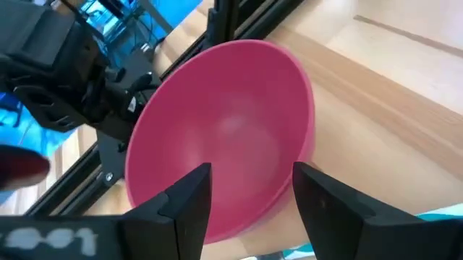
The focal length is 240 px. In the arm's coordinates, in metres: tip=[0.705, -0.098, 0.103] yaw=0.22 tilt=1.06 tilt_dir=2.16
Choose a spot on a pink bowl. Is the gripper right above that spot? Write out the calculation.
Pink bowl: at (225, 141)
Going straight down, the gripper lands at: (310, 214)
Offset right in the image ≈ -0.059 m
Offset up in the image ≈ 0.070 m
Image right, in the arm's axes = (cos(yaw), sin(yaw)) = (cos(0.22), sin(0.22)) = (0.976, 0.218)
Image up, in the arm's axes = (-sin(yaw), cos(yaw)) = (-0.218, 0.976)
Move = offset right · image right + offset up · image up = -0.059 · (0.976, 0.218) + 0.070 · (-0.218, 0.976) = (-0.073, 0.055) m
Goal = tip + move = (0.705, -0.098) + (-0.073, 0.055) = (0.632, -0.043) m
Distance to move = √((-0.073)² + 0.055²) = 0.091 m
Lined up (within 0.02 m)? 0.091 ≥ 0.02, so no
